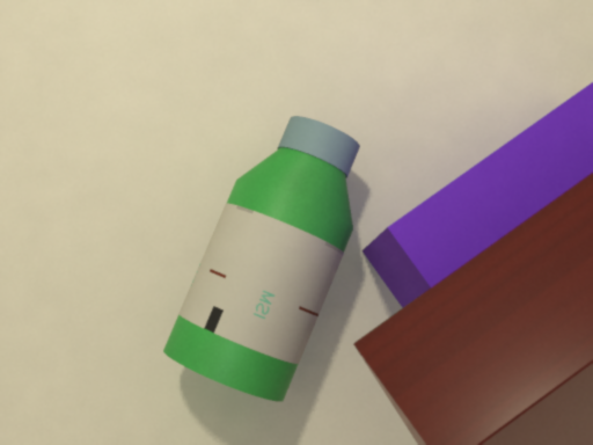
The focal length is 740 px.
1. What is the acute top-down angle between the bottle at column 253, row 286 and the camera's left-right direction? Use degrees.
67 degrees.
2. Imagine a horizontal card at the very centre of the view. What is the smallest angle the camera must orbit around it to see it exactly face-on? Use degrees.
6 degrees.
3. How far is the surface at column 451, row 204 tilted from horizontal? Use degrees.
0 degrees.
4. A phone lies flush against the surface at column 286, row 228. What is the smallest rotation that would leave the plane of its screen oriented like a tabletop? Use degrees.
6 degrees.
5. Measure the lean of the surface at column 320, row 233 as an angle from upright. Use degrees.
56 degrees.
